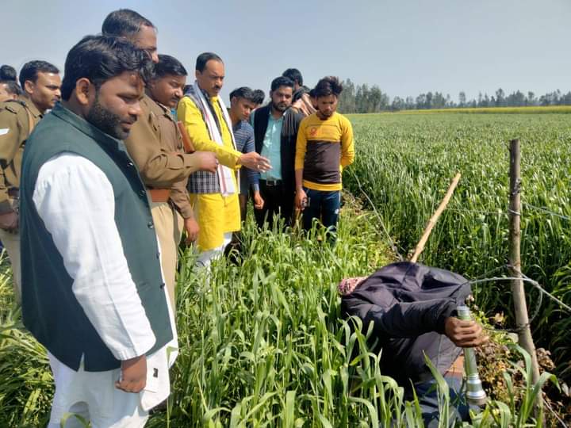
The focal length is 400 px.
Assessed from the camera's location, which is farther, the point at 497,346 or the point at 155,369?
the point at 497,346

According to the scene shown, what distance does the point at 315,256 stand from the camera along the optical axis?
3.11 m

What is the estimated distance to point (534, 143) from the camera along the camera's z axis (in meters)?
11.2

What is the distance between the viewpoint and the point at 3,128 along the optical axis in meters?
2.68

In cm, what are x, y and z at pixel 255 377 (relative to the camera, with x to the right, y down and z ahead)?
(-13, 69, 167)

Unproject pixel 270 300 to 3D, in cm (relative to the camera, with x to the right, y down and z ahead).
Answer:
(-8, 48, 219)

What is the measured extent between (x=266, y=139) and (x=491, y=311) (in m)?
2.65

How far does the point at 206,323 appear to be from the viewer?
6.86ft

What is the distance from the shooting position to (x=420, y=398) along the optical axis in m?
1.81

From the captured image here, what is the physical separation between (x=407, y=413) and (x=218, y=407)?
2.42 ft

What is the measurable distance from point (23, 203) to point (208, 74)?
1.93 m

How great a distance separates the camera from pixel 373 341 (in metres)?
1.89

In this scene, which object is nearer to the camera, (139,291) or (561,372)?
(139,291)

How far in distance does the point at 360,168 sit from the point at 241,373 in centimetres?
670

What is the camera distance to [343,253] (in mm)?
3086

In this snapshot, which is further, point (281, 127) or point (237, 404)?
point (281, 127)

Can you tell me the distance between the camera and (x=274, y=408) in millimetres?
1870

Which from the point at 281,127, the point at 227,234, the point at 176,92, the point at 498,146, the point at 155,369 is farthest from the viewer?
the point at 498,146

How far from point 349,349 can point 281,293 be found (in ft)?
1.61

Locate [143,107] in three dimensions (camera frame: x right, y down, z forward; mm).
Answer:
(-710, -532, 1971)

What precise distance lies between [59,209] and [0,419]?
60.1 inches

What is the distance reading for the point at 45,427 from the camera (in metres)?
1.84

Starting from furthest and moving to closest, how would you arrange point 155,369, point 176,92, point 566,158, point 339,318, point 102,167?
point 566,158
point 176,92
point 339,318
point 155,369
point 102,167
